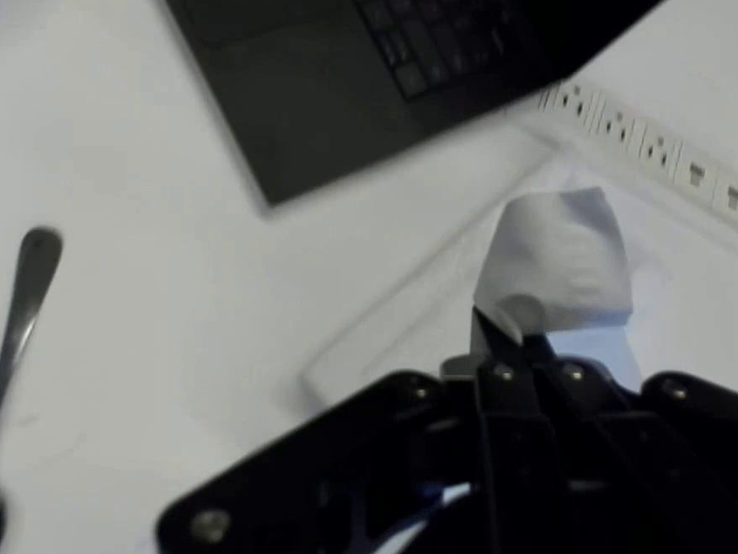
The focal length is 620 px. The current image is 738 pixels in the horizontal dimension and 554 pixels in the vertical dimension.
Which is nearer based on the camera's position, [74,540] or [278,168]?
[74,540]

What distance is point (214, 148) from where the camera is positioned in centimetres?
35.5

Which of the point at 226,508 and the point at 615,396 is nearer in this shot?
the point at 226,508

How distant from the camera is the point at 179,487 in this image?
317 millimetres

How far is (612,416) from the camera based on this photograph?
4.03 inches

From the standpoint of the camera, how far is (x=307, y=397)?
34.5 cm

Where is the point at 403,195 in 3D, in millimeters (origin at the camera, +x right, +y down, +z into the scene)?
(22, -51, 386)

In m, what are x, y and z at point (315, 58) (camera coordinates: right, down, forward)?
(-0.032, -0.131, 0.372)

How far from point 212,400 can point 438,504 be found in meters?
0.231

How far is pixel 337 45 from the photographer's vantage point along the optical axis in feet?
1.236

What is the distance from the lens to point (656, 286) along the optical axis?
43.4 cm

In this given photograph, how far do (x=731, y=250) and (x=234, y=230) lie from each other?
0.370m

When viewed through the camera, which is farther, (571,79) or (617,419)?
(571,79)

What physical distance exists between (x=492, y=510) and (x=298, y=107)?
31.8cm

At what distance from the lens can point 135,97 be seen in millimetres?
347

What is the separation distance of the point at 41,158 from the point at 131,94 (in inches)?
2.32

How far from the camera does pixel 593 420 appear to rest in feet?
0.341
